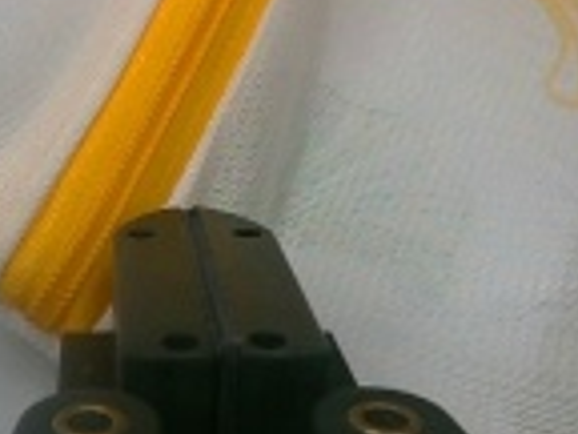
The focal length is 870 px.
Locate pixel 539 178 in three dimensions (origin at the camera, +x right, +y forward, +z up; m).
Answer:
(0.032, 0.122, 0.004)

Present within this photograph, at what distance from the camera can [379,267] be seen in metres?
0.117

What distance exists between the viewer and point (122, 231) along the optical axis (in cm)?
10.1

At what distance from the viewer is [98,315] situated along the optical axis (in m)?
0.101

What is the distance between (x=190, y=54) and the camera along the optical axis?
12.7 cm

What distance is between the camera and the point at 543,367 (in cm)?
11.0

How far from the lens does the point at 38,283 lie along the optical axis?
100 mm

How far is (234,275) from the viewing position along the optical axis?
9.2 centimetres

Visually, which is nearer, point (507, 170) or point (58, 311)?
point (58, 311)

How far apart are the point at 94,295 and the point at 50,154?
2.3 cm

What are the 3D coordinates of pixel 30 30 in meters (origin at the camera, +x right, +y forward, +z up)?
(-0.038, 0.127, 0.027)

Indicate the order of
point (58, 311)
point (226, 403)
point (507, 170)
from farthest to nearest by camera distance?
point (507, 170), point (58, 311), point (226, 403)

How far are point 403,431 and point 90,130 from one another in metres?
0.065

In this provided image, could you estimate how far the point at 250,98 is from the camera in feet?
0.417

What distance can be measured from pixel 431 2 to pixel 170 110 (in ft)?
0.142

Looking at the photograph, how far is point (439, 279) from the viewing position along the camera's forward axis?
0.116 meters

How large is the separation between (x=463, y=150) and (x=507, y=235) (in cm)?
1.4

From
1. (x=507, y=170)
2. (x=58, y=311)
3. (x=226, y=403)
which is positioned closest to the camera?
(x=226, y=403)

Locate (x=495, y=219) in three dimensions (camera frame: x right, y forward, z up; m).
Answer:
(0.026, 0.120, -0.001)

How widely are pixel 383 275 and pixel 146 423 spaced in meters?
0.054

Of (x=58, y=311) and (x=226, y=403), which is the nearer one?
(x=226, y=403)
